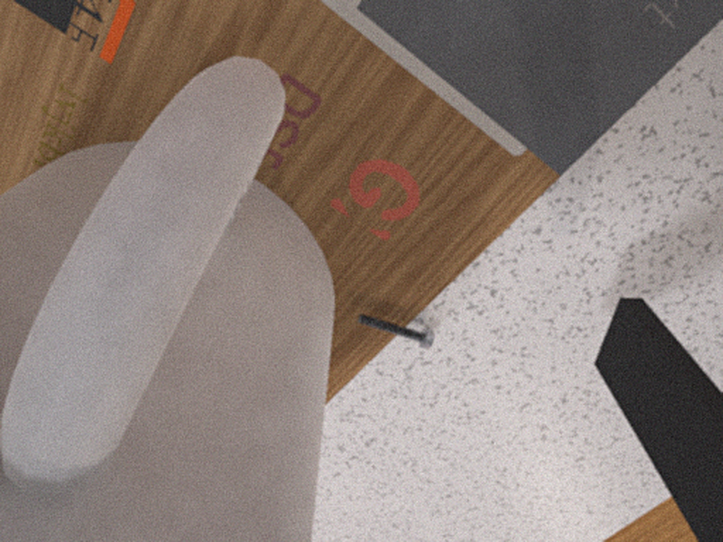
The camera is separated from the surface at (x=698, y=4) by 3.6 inches.
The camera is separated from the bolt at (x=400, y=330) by 5.3 inches.
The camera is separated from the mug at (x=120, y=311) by 1.4 inches.
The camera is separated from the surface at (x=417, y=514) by 7.8 inches.
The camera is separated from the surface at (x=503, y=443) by 6.7 inches.
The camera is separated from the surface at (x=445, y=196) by 4.6 inches.
